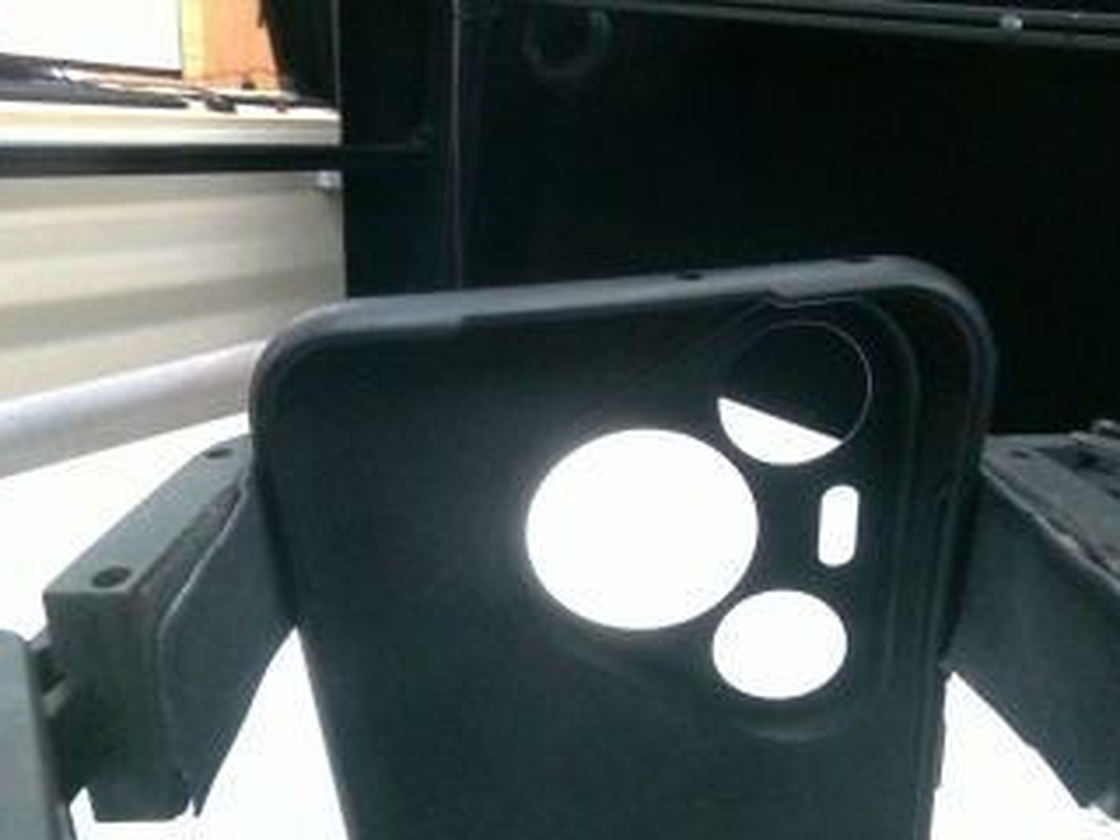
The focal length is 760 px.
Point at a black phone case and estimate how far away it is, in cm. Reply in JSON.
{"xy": [530, 722], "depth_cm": 9.3}
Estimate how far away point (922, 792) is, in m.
0.094
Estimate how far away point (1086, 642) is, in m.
0.068
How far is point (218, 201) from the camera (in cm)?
160.8
